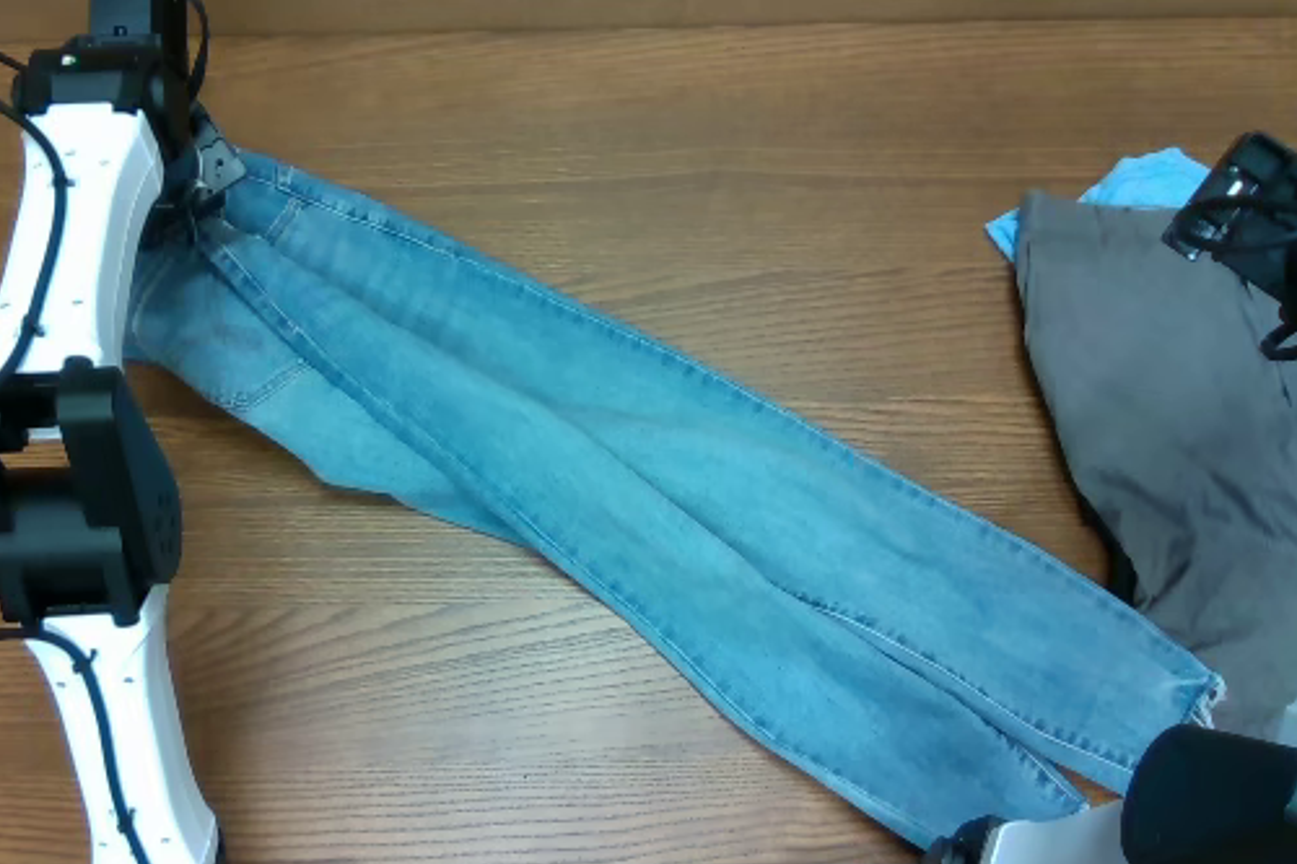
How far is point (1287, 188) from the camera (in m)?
0.586
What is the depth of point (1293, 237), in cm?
58.5
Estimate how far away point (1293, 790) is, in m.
0.395
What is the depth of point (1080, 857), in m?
0.580
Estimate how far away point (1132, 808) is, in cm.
50.2
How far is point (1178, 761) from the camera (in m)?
0.478
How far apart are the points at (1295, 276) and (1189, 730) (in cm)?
24.8
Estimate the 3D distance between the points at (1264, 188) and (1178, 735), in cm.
28.7
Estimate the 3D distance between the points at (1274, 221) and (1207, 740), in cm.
28.0
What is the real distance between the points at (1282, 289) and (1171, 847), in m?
0.297
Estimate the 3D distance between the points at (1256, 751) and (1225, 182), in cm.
32.1
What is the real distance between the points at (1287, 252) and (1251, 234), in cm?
1.9
